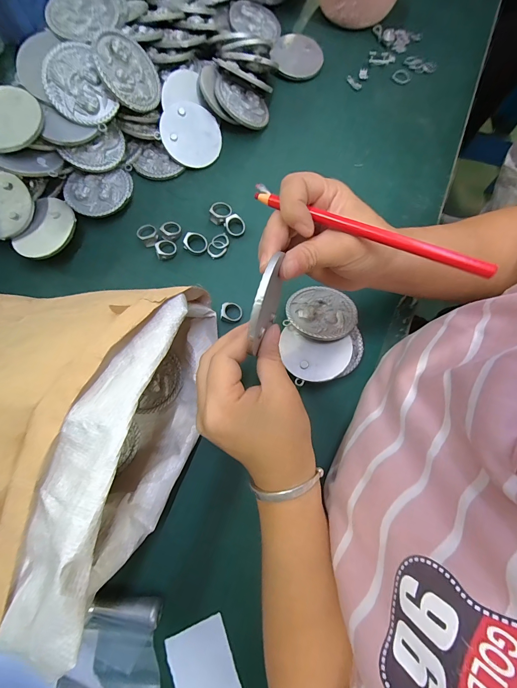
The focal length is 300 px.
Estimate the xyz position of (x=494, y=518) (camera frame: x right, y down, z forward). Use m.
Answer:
(0.112, 0.083, 0.144)

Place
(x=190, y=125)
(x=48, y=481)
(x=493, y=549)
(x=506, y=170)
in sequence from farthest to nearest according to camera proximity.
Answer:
(x=506, y=170), (x=190, y=125), (x=48, y=481), (x=493, y=549)

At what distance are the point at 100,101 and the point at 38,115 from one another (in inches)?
2.55

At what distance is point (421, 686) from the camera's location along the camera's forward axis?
4.90 inches

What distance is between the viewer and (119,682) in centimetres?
25.5

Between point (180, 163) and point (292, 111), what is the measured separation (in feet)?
0.578

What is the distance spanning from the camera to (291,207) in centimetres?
20.6

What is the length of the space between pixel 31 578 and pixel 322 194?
30.0 centimetres

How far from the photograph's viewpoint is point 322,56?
1.375ft

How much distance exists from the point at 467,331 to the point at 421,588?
162 millimetres

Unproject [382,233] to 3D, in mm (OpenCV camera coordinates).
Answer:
(82, -73, 199)

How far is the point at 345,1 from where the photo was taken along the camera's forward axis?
410 millimetres

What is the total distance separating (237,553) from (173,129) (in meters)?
0.477

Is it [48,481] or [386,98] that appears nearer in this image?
[48,481]

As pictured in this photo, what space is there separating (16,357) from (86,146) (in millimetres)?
266

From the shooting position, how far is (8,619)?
16.6 centimetres

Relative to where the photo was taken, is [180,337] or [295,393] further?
[180,337]

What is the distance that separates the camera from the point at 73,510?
0.539ft

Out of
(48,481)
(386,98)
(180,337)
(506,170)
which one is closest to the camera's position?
(48,481)

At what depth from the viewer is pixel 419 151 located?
39.5 cm

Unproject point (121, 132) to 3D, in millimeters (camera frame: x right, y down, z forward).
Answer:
(-164, -254, 362)

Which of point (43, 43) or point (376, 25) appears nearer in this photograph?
point (43, 43)

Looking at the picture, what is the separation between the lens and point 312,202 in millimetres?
218
